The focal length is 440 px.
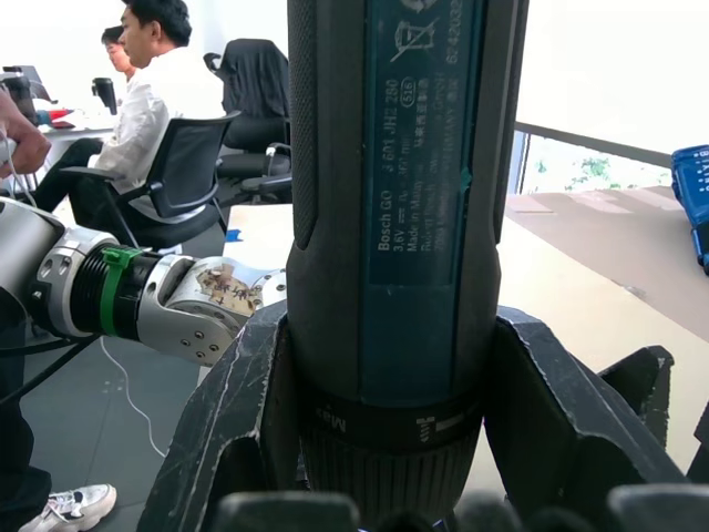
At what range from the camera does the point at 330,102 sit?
0.197 ft

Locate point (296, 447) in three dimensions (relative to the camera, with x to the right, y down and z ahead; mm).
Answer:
(-11, 32, 76)

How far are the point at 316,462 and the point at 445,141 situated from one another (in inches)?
2.52

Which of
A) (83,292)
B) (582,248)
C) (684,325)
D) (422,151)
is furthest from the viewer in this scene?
(582,248)

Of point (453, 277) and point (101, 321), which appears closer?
point (453, 277)

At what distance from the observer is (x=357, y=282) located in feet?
0.213

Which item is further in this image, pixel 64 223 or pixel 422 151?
pixel 64 223

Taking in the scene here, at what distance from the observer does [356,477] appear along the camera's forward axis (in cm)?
7.8

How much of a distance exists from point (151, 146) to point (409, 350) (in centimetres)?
154.4

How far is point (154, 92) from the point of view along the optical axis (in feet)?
4.448

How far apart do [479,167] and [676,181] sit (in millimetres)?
699

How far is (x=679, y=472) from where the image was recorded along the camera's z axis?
0.180ft

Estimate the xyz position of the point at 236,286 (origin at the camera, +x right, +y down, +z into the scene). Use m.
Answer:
(-0.069, 0.013, 0.243)

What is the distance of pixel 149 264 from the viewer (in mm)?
248

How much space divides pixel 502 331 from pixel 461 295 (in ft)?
0.048

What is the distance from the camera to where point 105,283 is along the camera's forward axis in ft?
0.805

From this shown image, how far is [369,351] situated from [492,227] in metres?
0.027

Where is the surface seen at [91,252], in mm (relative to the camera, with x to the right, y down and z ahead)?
(-158, -7, 252)

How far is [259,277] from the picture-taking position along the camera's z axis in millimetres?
251

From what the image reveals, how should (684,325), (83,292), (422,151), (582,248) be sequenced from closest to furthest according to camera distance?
(422,151)
(83,292)
(684,325)
(582,248)

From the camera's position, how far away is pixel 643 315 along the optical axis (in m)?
0.388

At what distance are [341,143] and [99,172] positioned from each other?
1.600 m

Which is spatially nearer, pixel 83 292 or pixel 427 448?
pixel 427 448
